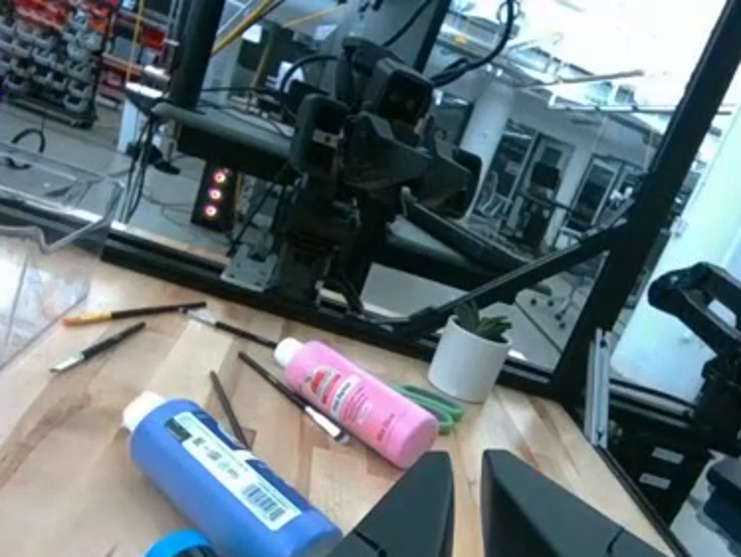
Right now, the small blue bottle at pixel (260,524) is 9.1 inches from the gripper tips.
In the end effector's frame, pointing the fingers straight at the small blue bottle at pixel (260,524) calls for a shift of 3.3 inches left and 5.0 inches down.
